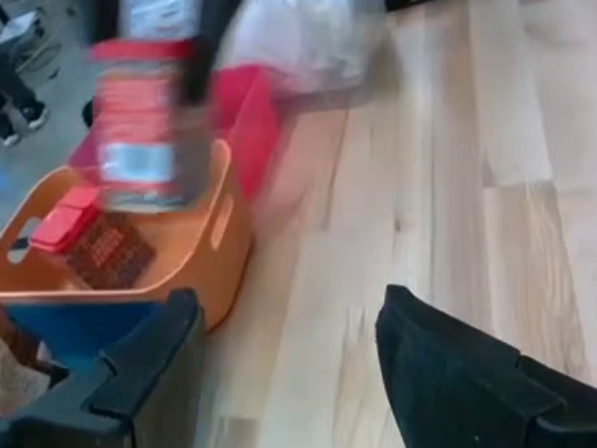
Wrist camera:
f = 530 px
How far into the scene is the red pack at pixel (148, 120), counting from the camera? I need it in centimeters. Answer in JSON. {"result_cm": 23.5}
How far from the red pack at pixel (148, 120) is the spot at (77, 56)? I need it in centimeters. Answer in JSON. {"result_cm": 391.3}
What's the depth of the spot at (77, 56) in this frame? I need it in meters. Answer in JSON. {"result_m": 3.639}
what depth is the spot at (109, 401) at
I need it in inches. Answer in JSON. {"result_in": 2.3}
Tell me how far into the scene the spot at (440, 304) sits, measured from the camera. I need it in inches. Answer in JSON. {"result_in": 13.4}
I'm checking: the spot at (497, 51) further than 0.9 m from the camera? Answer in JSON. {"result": false}
